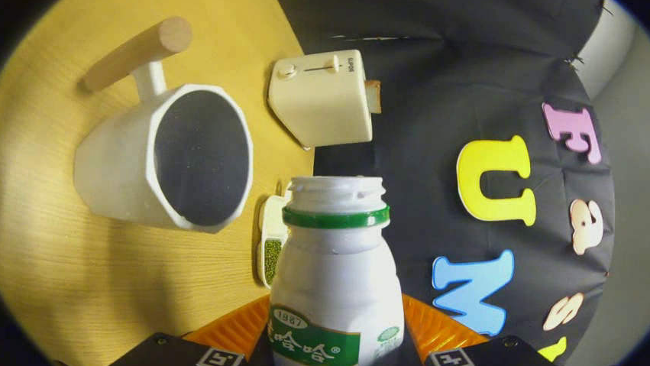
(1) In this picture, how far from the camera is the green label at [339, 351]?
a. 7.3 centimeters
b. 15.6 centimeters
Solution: a
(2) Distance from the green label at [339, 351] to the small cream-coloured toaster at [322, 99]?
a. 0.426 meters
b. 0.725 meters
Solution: a
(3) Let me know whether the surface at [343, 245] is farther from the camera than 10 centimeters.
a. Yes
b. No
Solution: b
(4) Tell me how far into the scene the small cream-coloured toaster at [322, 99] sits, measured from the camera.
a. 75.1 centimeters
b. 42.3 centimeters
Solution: b
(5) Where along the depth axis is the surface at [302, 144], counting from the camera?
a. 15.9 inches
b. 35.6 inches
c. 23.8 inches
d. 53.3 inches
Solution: c
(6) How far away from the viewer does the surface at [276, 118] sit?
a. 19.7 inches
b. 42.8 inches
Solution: a
